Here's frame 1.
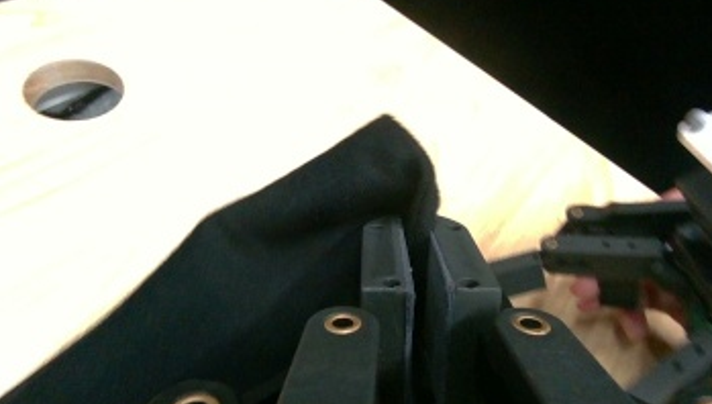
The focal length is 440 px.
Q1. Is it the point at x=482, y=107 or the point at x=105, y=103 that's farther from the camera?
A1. The point at x=482, y=107.

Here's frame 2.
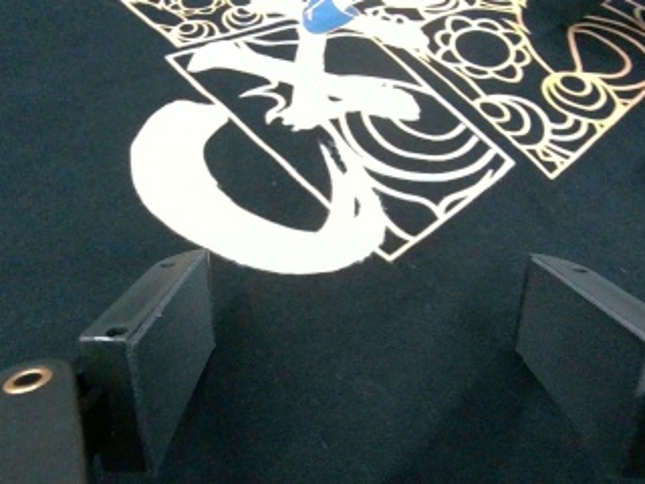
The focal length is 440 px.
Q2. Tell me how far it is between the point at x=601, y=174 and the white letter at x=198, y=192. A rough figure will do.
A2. About 12 cm.

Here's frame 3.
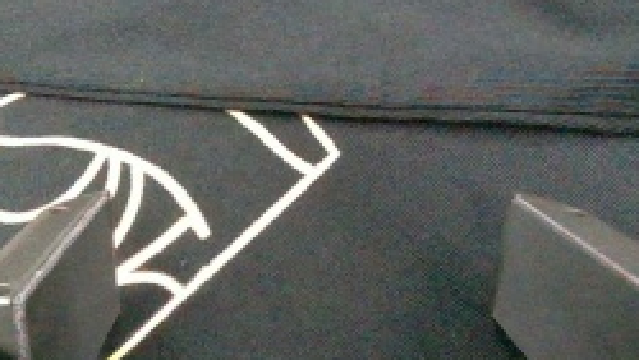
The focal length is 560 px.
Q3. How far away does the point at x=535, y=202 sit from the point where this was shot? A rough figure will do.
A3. About 9 cm.

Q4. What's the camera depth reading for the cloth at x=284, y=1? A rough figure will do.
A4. About 14 cm.

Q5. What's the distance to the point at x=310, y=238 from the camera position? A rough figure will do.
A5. About 11 cm.

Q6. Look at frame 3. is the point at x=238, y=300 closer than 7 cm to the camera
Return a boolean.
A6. False

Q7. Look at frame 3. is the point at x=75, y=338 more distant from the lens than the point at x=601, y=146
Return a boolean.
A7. False

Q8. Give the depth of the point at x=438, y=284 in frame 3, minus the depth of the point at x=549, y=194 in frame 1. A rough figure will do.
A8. -20 cm.

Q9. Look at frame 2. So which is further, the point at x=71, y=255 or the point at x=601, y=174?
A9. The point at x=601, y=174.

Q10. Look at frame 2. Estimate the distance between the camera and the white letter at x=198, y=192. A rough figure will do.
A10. About 12 cm.

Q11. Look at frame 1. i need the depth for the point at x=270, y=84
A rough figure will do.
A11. About 30 cm.

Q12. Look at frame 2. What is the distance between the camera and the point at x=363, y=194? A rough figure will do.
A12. About 13 cm.

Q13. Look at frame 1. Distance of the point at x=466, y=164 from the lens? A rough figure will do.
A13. About 30 cm.

